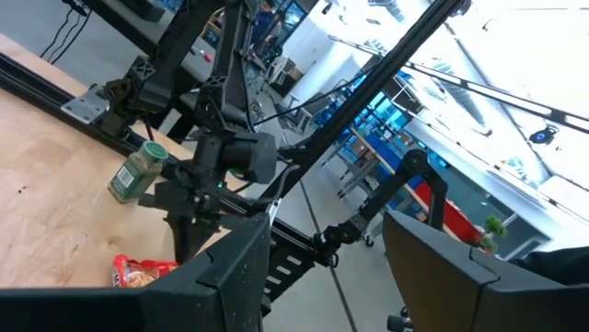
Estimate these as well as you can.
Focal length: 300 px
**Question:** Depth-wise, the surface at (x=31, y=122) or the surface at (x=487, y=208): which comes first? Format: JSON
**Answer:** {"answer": "surface at (x=31, y=122)"}

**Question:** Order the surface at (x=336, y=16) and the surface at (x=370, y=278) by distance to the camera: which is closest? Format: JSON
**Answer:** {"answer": "surface at (x=370, y=278)"}

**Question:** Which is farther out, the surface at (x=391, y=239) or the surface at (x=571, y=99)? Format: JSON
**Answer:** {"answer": "surface at (x=571, y=99)"}

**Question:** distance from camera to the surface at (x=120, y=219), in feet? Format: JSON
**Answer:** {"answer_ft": 1.5}

